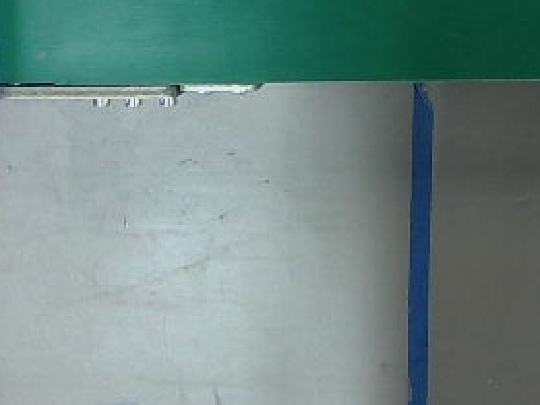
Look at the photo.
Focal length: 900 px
camera to the spot at column 173, row 144 distance pls 45.7 cm
camera to the spot at column 200, row 260 distance pls 47.0 cm
camera to the spot at column 146, row 152 distance pls 45.9 cm
